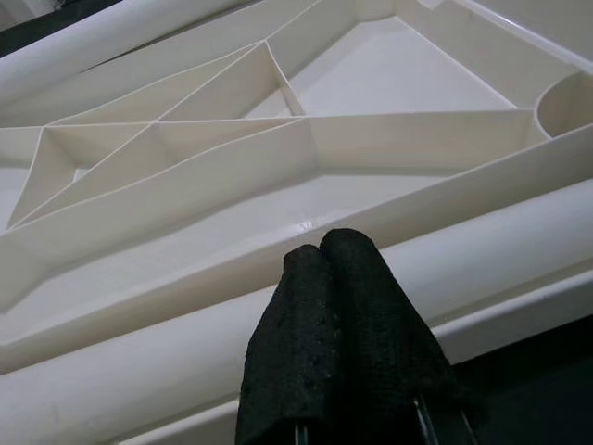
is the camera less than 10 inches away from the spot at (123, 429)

Yes.

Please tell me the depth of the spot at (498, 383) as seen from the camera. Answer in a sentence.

The distance from the camera to the spot at (498, 383) is 5 inches.

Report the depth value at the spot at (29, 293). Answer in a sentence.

From where the picture was taken, the spot at (29, 293) is about 7 inches away.

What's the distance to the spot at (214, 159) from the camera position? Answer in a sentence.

In camera coordinates, the spot at (214, 159) has a depth of 7 inches.

